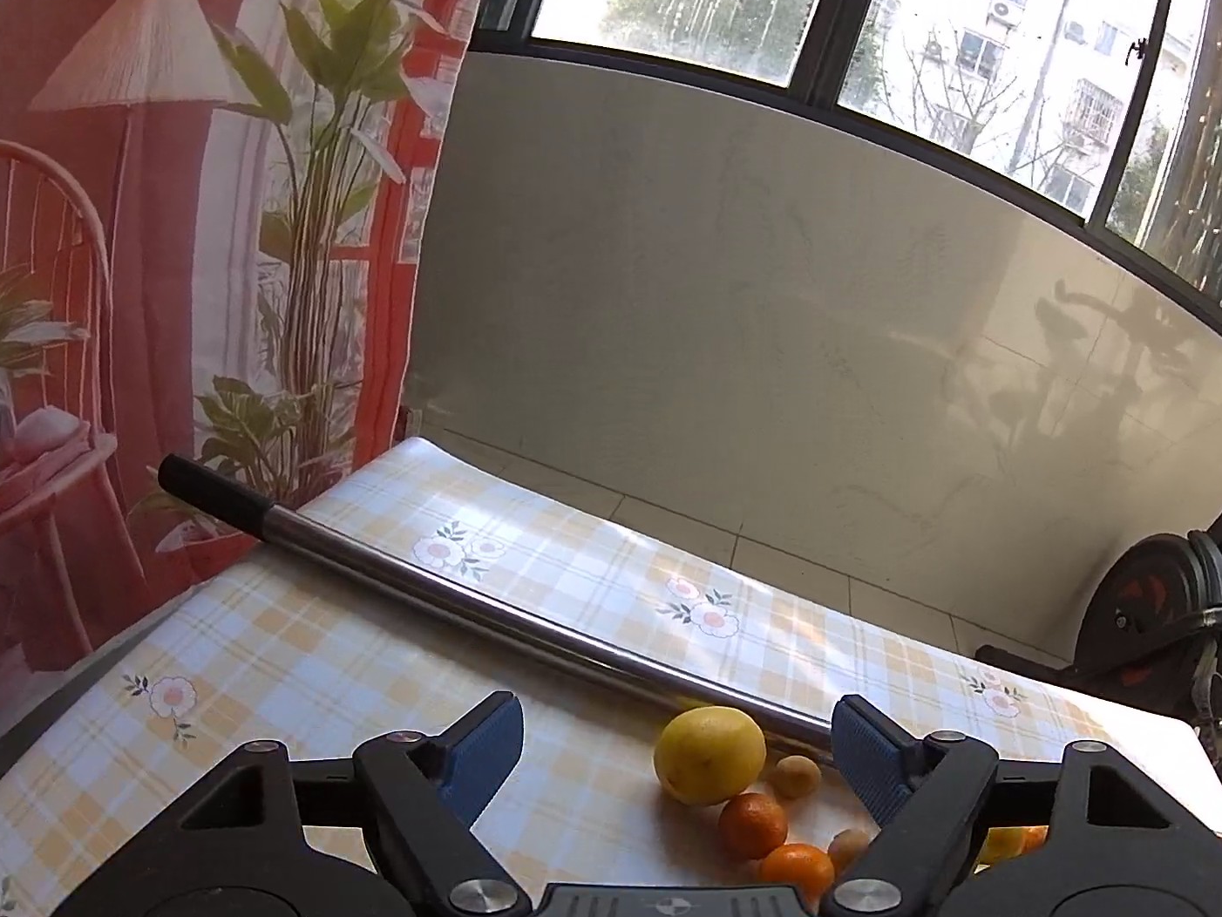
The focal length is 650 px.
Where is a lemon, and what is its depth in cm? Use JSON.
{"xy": [709, 753], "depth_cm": 32.5}
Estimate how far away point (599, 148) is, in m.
1.233
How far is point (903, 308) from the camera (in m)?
1.275
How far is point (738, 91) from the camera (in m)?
1.194
